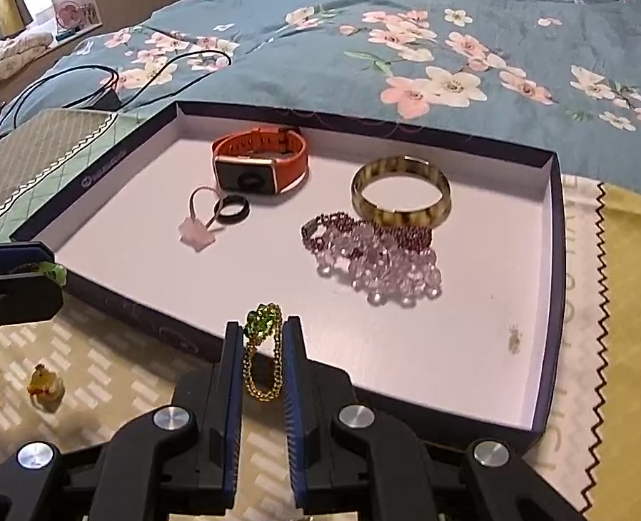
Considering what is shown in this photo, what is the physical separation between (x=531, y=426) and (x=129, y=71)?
905 millimetres

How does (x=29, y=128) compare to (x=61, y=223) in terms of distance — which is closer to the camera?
(x=61, y=223)

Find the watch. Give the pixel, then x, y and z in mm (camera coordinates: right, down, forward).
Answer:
(260, 160), at (-37, -62, 265)

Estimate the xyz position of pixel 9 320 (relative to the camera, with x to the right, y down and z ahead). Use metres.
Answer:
(-0.103, 0.022, 0.119)

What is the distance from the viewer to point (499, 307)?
0.673 ft

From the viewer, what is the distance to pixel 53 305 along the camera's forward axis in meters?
0.132

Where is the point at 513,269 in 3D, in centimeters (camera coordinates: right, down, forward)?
(10.5, 0.6, 22.1)

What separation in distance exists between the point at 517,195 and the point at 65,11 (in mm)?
2705

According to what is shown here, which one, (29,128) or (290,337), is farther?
(29,128)

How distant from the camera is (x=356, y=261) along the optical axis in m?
0.231

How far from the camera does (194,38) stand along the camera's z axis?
0.927 meters

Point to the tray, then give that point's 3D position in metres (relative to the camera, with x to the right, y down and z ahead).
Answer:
(552, 275), at (0.114, 0.009, 0.195)

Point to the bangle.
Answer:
(401,190)

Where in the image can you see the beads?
(370, 253)

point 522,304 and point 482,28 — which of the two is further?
point 482,28

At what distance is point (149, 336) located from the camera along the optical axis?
8.16 inches

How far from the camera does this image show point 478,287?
0.706 ft

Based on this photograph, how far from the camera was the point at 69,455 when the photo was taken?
0.226 feet

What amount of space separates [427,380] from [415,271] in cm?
6.0

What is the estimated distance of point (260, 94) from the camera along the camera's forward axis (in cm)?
52.4

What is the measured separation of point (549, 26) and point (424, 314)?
948mm
